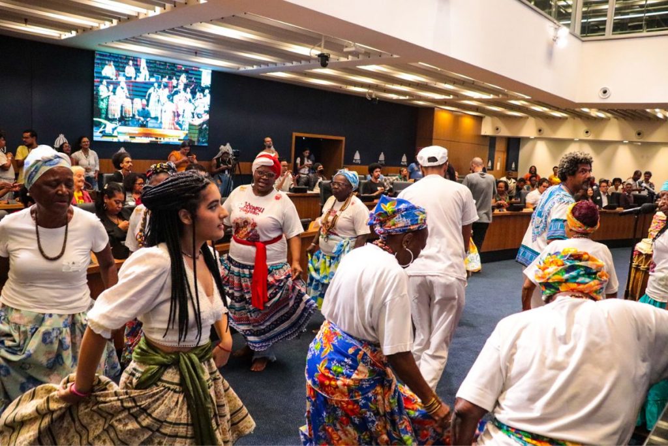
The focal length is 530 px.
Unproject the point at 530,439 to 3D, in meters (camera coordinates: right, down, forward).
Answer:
(0.55, 0.61, 1.50)

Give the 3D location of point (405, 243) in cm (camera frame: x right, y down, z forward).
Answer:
(27, 8, 203)

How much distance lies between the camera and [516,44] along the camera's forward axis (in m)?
9.40

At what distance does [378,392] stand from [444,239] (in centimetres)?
153

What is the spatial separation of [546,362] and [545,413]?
0.46 feet

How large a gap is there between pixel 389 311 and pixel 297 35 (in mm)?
6883

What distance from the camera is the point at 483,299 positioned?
6.10 metres

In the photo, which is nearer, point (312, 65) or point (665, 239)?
point (665, 239)

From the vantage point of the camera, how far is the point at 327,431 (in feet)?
6.28

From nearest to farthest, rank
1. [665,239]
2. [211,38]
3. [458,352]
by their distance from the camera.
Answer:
[665,239]
[458,352]
[211,38]

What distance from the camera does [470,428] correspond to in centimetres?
156

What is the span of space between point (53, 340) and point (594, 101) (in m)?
11.8

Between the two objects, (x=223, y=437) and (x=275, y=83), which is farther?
(x=275, y=83)

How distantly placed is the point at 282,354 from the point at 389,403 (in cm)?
237

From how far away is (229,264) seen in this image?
12.0ft

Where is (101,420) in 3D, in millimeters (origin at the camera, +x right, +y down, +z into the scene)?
(-666, 564, 1525)

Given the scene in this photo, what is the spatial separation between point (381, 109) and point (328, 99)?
245 centimetres

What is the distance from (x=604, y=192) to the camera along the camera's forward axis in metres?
12.6

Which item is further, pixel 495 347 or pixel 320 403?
pixel 320 403

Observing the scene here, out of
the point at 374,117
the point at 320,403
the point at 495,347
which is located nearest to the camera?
the point at 495,347

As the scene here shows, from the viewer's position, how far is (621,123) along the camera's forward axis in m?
16.9

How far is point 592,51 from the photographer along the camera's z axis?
11.2 m

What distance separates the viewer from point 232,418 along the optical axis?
1.77m
